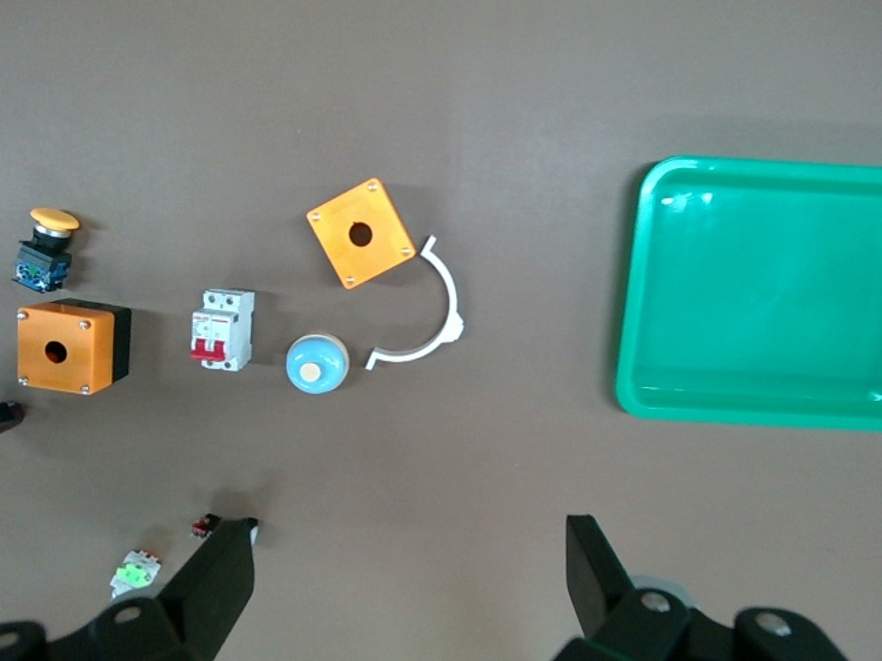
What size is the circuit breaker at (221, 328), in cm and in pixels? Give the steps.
True size ≈ 7.6 cm
Endpoints: (220, 367), (224, 289)
Size in the image = √((224 - 220)² + (367 - 289)²) = 78 px
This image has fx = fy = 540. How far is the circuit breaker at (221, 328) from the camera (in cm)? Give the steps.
Distance = focal length × true size / size in the image = 540 × 7.6 / 78 = 52.6 cm
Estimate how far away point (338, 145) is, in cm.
52.4
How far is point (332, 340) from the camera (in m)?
0.552
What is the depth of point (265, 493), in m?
0.605
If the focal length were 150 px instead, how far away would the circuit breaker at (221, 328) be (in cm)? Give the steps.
Distance = focal length × true size / size in the image = 150 × 7.6 / 78 = 14.6 cm
